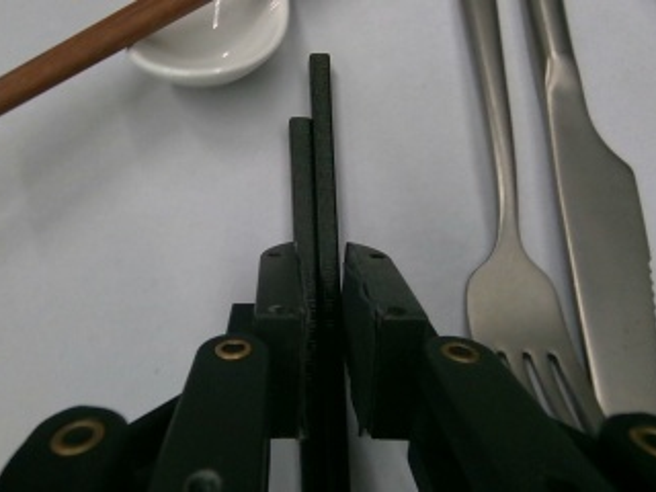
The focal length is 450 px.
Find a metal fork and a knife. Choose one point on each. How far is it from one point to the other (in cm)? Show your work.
Metal fork: at (513, 308), depth: about 10.6 cm
Knife: at (597, 191), depth: about 11.4 cm
Difference in the image plane: about 3.9 cm
Depth difference = 11.4 - 10.6 = 0.8 cm
Distance = sqrt(difference in the image plane^2 + depth difference^2) = sqrt(3.9^2 + 0.8^2) = 4.0 cm
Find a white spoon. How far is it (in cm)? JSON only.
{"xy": [220, 42], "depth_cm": 12.4}
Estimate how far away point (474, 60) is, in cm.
13.3
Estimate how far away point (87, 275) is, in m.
0.116
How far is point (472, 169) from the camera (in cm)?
12.2
